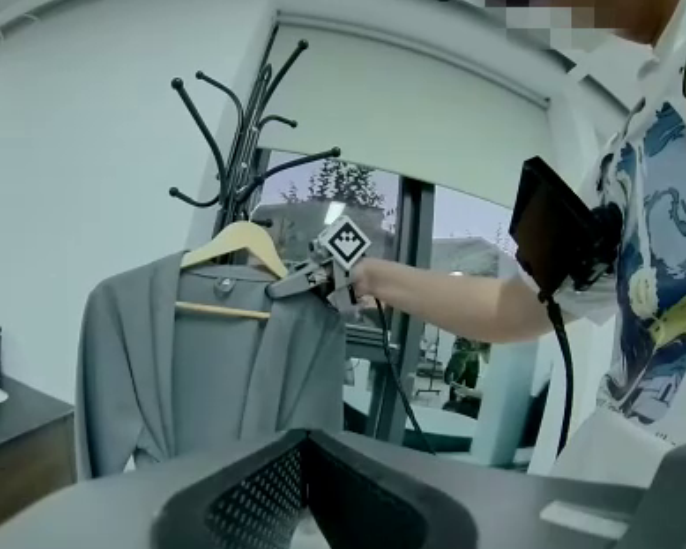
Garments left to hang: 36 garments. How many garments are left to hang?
36 garments
Is the gap between the camera and the garment at (210, 378) smaller than 0.88 m? True or false?
True
What's the camera's distance to pixel (235, 73) (meters)?
0.768
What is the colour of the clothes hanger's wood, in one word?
Beige
Is pixel (119, 466) nearer to the camera than pixel (325, 210), or the other way round?
pixel (119, 466)
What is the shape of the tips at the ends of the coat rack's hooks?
Small round balls
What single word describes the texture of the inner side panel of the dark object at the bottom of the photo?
Perforated
